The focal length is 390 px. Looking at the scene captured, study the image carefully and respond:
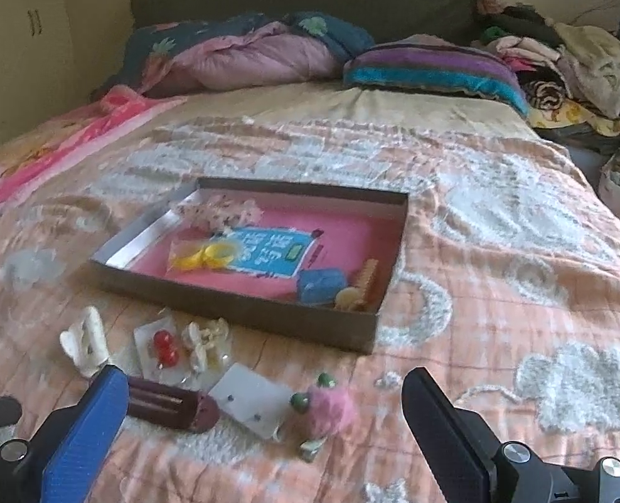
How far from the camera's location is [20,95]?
194.1 centimetres

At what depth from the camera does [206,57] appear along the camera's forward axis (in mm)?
1304

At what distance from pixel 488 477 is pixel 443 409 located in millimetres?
26

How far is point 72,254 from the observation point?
44.1 cm

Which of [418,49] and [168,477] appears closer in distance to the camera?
[168,477]

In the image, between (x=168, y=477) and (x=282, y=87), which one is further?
(x=282, y=87)

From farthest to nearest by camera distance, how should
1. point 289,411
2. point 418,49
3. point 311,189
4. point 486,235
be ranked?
point 418,49 > point 311,189 > point 486,235 > point 289,411

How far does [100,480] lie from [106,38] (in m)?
2.995

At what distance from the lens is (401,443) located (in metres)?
0.233

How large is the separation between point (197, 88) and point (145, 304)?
50.94 inches

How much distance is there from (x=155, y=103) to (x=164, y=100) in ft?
0.213

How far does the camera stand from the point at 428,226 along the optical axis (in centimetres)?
45.4

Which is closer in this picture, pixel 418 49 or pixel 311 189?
pixel 311 189

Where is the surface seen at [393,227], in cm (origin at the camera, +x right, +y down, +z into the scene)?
(9.9, -2.9, 45.1)

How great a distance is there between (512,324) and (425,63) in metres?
1.095

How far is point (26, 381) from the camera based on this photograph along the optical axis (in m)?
0.274

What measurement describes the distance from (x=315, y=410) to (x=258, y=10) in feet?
7.367

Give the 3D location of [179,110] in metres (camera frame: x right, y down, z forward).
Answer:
(-0.425, -0.476, 1.174)

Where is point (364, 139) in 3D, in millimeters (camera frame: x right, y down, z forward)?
(111, -223, 745)

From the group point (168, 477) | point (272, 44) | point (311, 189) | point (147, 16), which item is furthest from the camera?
point (147, 16)

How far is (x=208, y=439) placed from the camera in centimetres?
24.3

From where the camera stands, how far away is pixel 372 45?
4.561 ft

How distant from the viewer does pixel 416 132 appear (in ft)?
2.522
